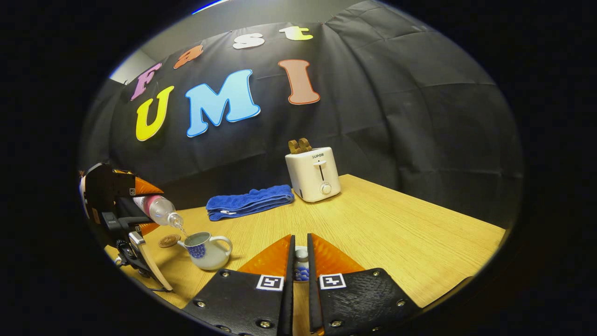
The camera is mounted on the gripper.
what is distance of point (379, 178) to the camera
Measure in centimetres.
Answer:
About 63.2 centimetres.
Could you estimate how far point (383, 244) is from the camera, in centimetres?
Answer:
Its depth is about 18.0 centimetres.
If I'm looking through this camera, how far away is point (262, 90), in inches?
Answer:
The depth is 22.6 inches.
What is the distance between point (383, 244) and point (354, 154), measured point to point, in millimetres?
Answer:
~564 millimetres
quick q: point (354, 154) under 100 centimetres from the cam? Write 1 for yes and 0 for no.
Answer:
1
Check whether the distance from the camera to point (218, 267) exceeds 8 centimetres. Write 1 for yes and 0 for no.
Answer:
1
